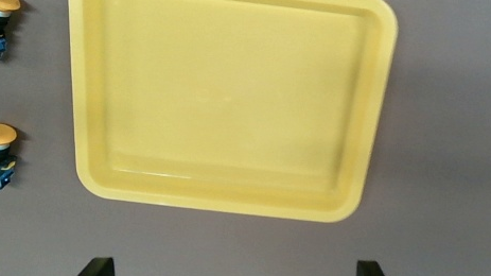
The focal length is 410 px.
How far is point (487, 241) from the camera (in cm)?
53.2
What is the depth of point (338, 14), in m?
0.44
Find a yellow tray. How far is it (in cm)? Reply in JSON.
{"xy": [233, 91], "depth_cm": 47.0}
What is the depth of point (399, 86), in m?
0.47
